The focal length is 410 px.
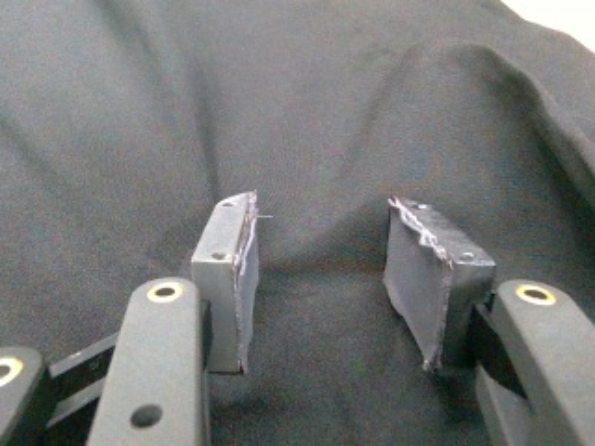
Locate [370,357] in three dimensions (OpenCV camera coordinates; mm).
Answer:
(20, 36, 109)

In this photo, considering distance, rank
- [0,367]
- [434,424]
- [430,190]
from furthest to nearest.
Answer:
[430,190] > [434,424] > [0,367]

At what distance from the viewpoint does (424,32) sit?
184mm

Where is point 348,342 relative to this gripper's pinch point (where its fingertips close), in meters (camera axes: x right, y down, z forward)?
(0.008, 0.031, 0.001)

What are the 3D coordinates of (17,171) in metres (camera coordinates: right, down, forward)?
(-0.092, -0.017, 0.129)

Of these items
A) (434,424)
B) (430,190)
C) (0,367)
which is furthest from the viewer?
(430,190)

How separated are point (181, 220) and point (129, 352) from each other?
0.077 m

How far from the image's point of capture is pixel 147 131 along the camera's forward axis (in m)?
0.149

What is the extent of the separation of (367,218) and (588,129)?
0.359 feet

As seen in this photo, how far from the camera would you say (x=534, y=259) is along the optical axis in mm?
135

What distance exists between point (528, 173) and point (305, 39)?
4.22 inches

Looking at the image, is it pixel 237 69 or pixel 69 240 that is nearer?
pixel 69 240

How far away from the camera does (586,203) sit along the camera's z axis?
0.134 metres

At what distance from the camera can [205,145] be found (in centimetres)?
15.3

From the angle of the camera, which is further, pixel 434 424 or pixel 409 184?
pixel 409 184

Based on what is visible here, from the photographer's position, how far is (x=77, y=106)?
14.9 cm

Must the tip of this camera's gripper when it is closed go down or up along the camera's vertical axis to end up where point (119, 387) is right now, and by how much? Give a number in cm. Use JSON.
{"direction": "down", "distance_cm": 2.0}

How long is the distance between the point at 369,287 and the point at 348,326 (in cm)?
1.5

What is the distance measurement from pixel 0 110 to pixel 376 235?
143 millimetres

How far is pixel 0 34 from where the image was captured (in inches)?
6.51

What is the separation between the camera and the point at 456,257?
0.256 ft

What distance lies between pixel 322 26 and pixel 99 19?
0.099 meters

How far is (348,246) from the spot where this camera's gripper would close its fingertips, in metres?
0.022

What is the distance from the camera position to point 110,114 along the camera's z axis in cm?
15.0

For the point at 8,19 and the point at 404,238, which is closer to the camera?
the point at 404,238

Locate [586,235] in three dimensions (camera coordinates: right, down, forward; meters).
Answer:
(0.093, 0.004, 0.132)

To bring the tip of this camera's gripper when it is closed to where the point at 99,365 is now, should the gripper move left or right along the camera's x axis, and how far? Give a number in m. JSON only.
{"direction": "left", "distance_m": 0.040}
